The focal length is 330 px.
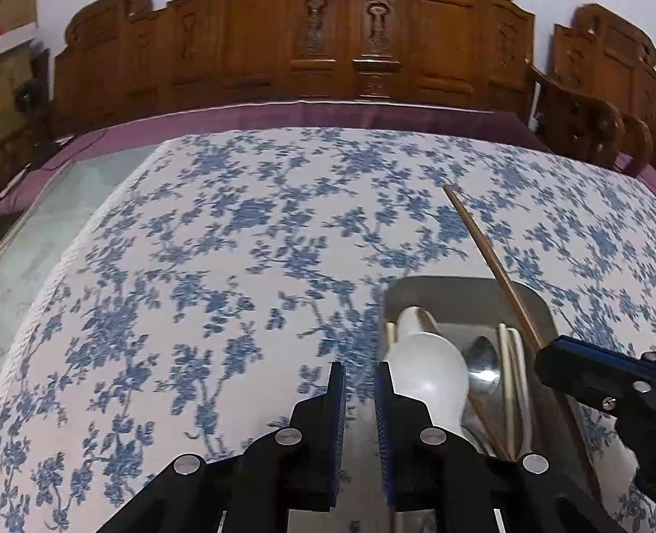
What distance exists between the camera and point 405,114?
0.937m

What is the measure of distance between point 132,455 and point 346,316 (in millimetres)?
200

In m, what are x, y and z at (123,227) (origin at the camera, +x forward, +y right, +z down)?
(0.365, -0.264, -0.054)

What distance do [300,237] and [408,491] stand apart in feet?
0.948

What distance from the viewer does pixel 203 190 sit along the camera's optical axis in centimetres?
41.2

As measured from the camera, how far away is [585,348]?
101 millimetres

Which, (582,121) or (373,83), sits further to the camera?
(373,83)

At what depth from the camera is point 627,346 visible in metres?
0.220

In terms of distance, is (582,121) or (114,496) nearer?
(114,496)

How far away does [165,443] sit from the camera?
186 mm

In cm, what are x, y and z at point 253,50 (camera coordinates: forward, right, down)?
(99.8, -28.6, -78.2)

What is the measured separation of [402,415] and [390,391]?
0.043ft

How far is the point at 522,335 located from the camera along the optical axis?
22.7 cm

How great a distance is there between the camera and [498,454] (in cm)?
17.1

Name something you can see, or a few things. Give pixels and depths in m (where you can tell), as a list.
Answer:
- tablecloth (199, 274): 0.300 m
- glass-topped table (11, 274)
- chopstick (490, 258)
- tray (404, 295): 0.226 m
- white spoon (429, 365): 0.189 m
- carved wooden bench (350, 42): 0.969 m

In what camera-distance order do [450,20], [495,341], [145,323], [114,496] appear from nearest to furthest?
[114,496] < [495,341] < [145,323] < [450,20]

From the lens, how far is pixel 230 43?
0.986 meters

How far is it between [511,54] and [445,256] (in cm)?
113.1
